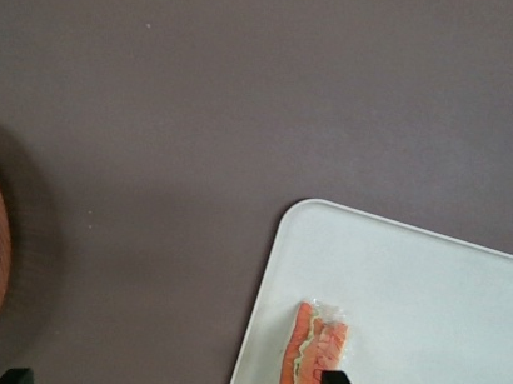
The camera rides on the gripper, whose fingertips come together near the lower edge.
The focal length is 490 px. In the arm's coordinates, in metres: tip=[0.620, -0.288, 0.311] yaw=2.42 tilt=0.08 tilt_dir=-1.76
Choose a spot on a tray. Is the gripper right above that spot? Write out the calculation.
Tray: pixel (464, 314)
Spot straight below the gripper: (215, 243)
Error right in the image ≈ 0.240 m
Error up in the image ≈ -0.070 m
Image right, in the arm's axes = (cos(yaw), sin(yaw)) = (cos(2.42), sin(2.42)) = (-0.751, 0.661)
Image up, in the arm's axes = (-sin(yaw), cos(yaw)) = (-0.661, -0.751)
Move = error right × image right + error up × image up = 0.240 × (-0.751, 0.661) + (-0.070) × (-0.661, -0.751) = (-0.134, 0.211) m
Target = tip + move = (0.620, -0.288) + (-0.134, 0.211) = (0.486, -0.077) m
Distance to move = √((-0.134)² + 0.211²) = 0.250 m
Lined up (within 0.02 m)? 0.250 ≥ 0.02, so no
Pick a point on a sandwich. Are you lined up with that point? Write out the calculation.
Sandwich: pixel (308, 370)
Spot straight below the gripper: (215, 243)
Error right in the image ≈ 0.078 m
Error up in the image ≈ -0.094 m
Image right, in the arm's axes = (cos(yaw), sin(yaw)) = (cos(2.42), sin(2.42)) = (-0.751, 0.661)
Image up, in the arm's axes = (-sin(yaw), cos(yaw)) = (-0.661, -0.751)
Move = error right × image right + error up × image up = 0.078 × (-0.751, 0.661) + (-0.094) × (-0.661, -0.751) = (0.004, 0.122) m
Target = tip + move = (0.620, -0.288) + (0.004, 0.122) = (0.624, -0.166) m
Distance to move = √(0.004² + 0.122²) = 0.122 m
Lined up (within 0.02 m)? 0.122 ≥ 0.02, so no
